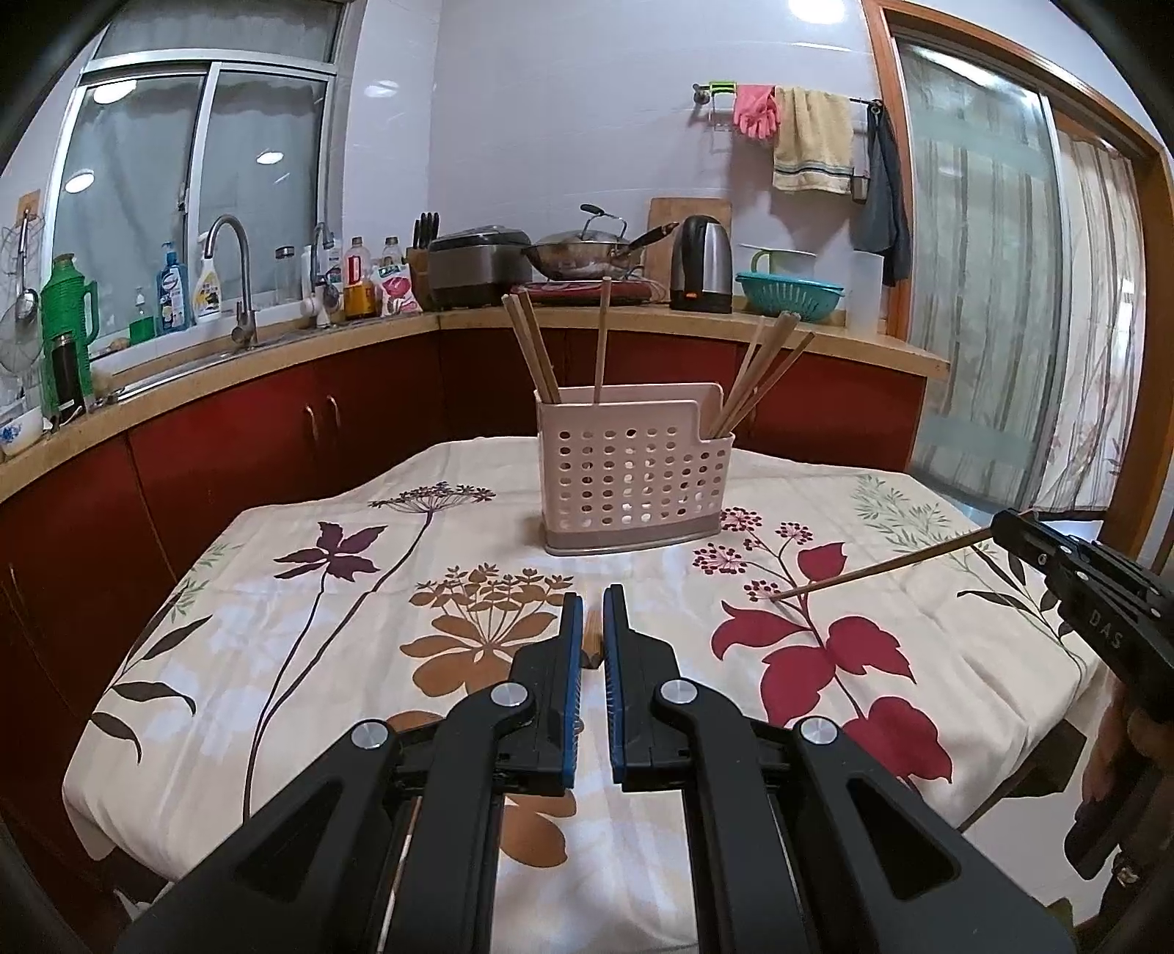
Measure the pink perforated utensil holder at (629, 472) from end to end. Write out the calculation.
Actual span ≈ 15.8 cm
Opposite edges: (633, 385), (641, 548)
Span in pixels = √((641 − 633)² + (548 − 385)²) = 163 px
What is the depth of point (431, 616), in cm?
33.8
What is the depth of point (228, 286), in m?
0.885
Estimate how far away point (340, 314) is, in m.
1.159
